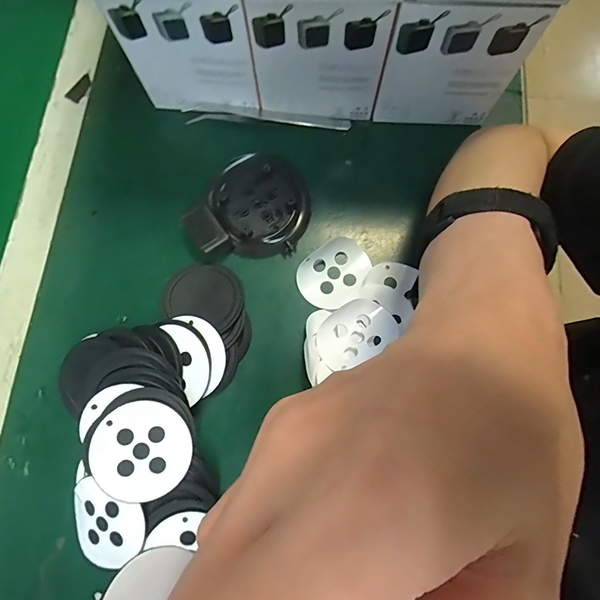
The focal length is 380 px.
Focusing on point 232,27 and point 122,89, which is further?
point 122,89

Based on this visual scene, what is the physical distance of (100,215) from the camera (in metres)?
0.326

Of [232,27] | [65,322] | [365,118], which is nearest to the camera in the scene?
[232,27]

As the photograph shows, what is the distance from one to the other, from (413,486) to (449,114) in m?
0.338

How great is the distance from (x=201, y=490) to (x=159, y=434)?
0.048 meters

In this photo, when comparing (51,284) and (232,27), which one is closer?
(232,27)

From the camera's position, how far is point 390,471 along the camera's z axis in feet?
0.217

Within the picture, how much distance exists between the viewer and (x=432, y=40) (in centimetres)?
25.8

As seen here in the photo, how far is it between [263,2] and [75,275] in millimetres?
245

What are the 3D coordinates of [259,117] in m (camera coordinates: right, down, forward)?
(-0.036, -0.165, 0.342)

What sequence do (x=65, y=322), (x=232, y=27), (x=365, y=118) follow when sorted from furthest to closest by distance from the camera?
(x=365, y=118) → (x=65, y=322) → (x=232, y=27)

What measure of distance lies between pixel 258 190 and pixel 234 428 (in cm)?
19.3

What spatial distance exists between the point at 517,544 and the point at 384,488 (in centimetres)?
3.0

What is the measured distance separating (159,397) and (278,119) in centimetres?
25.3

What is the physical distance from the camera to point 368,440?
0.071 metres

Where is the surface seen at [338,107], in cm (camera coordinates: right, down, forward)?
(3.3, -16.7, 32.6)

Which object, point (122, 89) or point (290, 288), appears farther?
point (122, 89)

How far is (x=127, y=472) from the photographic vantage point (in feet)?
0.801

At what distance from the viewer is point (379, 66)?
0.932 ft

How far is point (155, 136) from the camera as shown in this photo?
0.342 metres

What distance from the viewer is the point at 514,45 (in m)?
0.255

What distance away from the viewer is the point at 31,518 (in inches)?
10.65

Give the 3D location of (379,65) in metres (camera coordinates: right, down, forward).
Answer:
(0.060, -0.176, 0.283)
